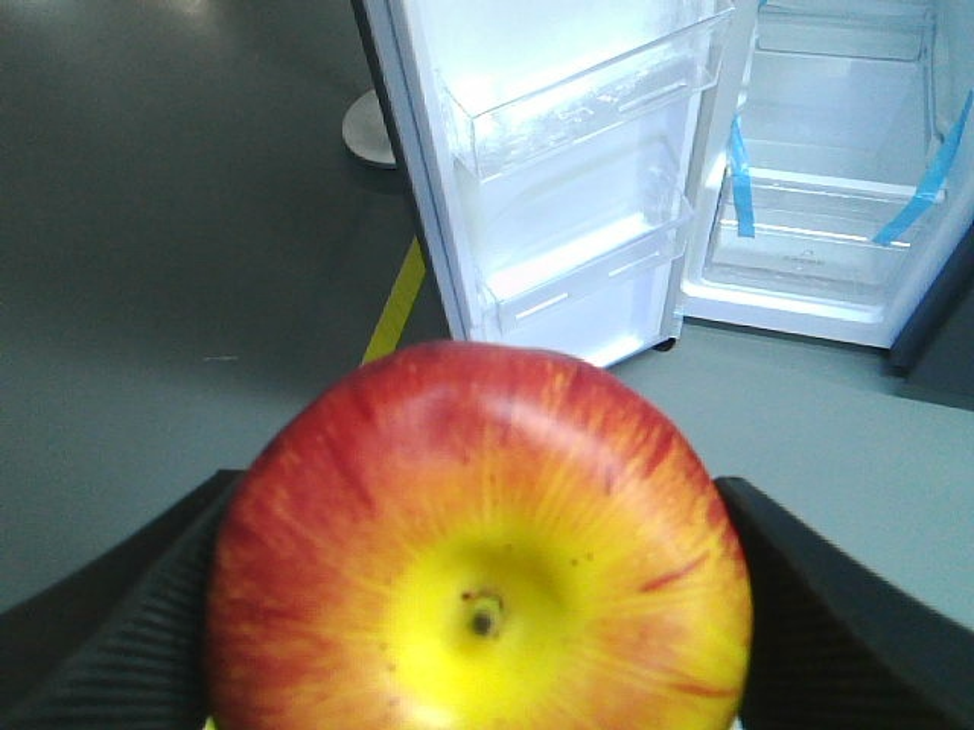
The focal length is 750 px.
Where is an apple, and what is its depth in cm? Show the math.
Location: (481, 540)
Endpoints: (218, 536), (735, 536)
Apparent size = 735 − 218 = 517 px
True size ≈ 6.5 cm
Depth = focal length × true size / apparent size = 750 × 6.5 / 517 = 9.4 cm
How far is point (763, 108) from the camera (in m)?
1.27
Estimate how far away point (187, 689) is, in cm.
9.0
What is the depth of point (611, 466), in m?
0.09
